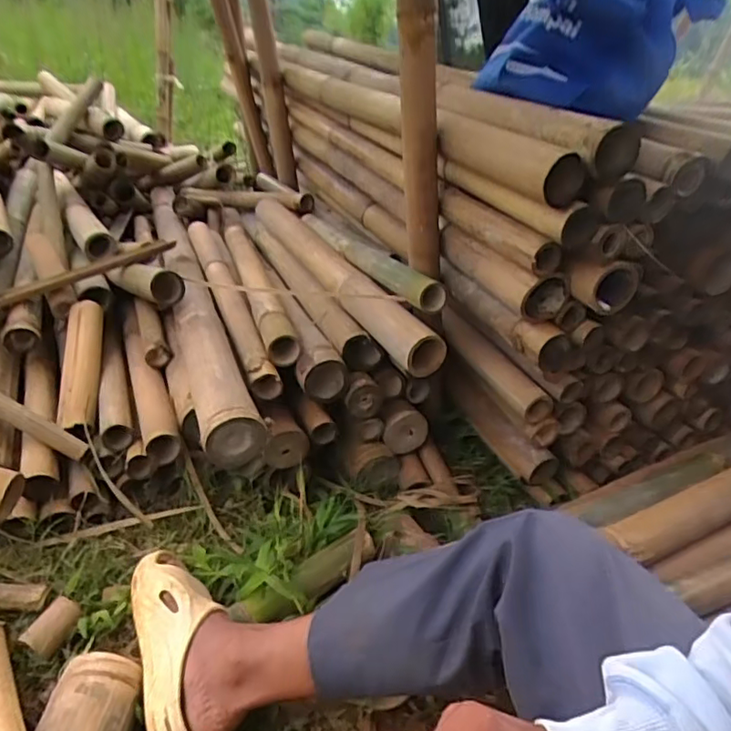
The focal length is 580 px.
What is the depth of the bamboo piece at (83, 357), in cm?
102.7
